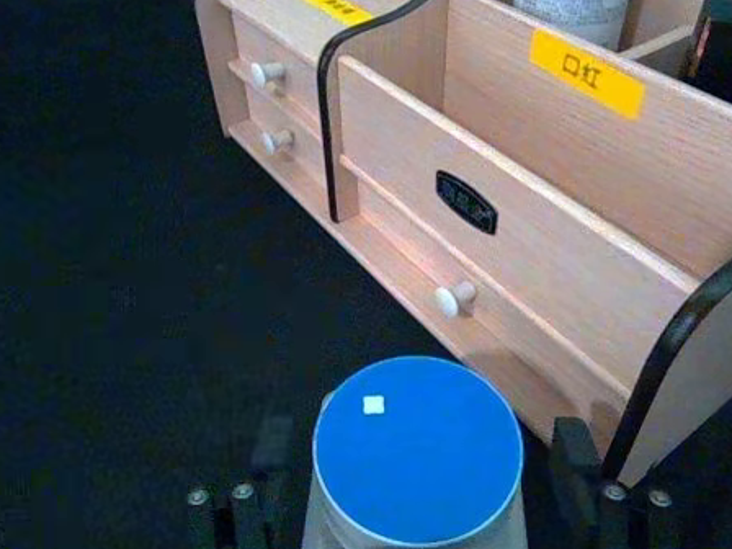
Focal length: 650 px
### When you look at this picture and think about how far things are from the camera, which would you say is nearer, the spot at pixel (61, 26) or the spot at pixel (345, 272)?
The spot at pixel (345, 272), it seems.

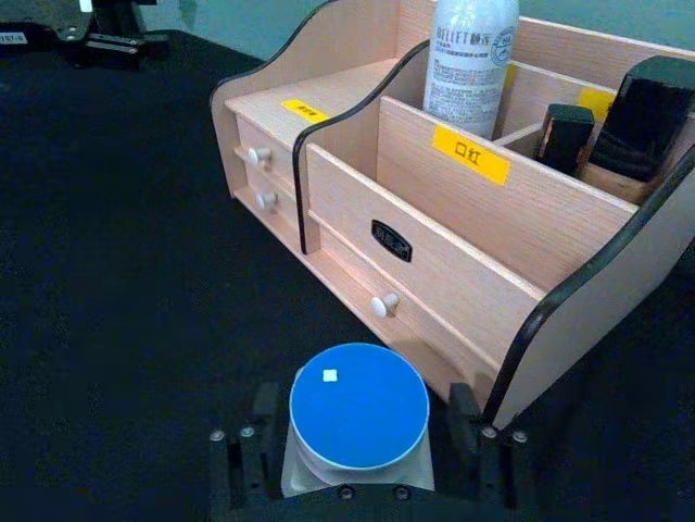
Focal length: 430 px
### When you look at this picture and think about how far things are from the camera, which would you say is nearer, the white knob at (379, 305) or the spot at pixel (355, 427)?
The spot at pixel (355, 427), it seems.

